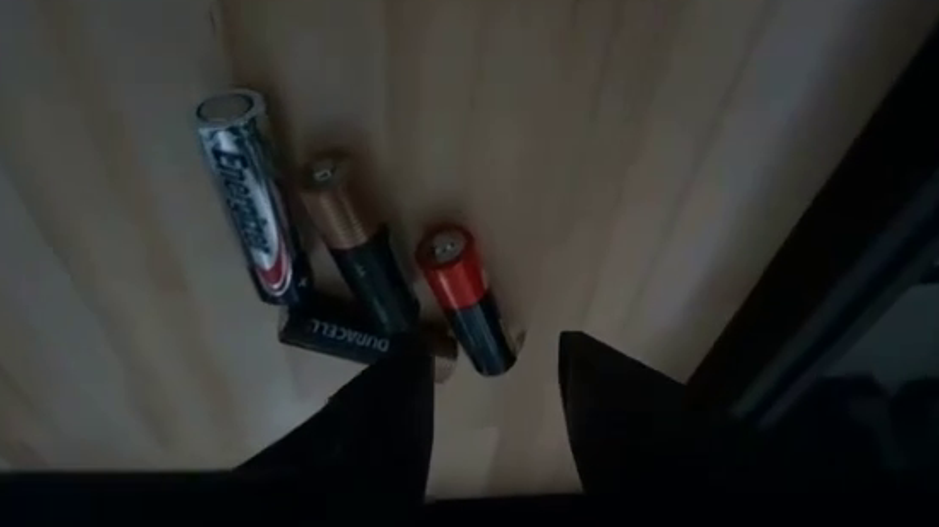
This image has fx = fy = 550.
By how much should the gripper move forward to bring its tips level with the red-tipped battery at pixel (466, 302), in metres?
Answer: 0.03 m.
